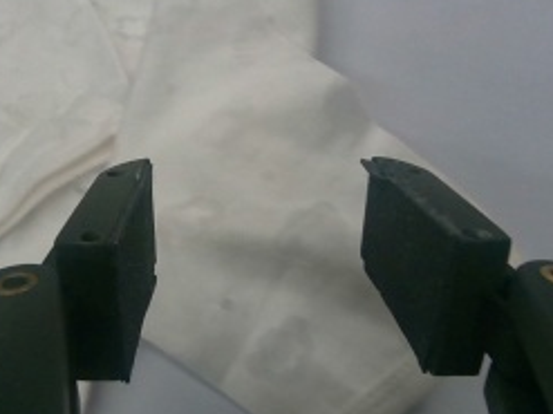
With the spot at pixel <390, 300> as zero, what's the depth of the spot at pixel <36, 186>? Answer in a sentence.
Relative to the spot at pixel <390, 300>, the spot at pixel <36, 186> is further back by 64 millimeters.

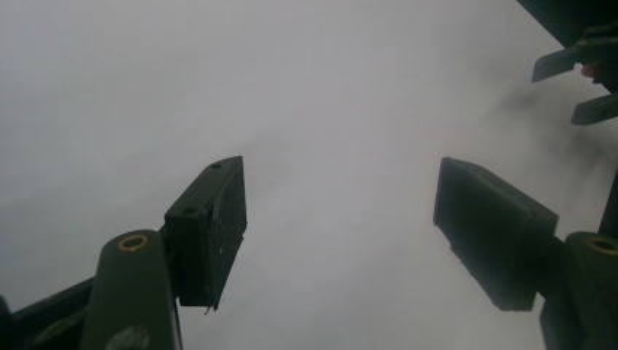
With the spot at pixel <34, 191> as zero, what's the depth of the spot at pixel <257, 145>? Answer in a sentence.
Relative to the spot at pixel <34, 191>, the spot at pixel <257, 145> is further back by 55 millimeters.

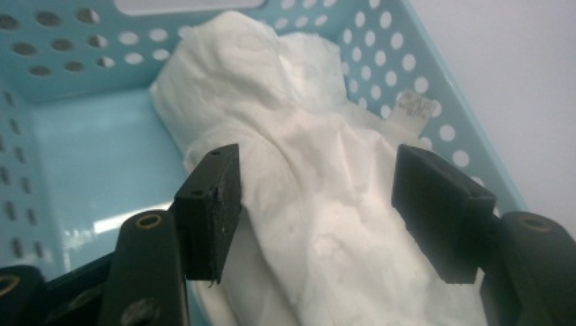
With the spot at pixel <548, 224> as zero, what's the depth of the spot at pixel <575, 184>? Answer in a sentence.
Relative to the spot at pixel <548, 224>, the spot at pixel <575, 184> is further back by 224 millimeters.

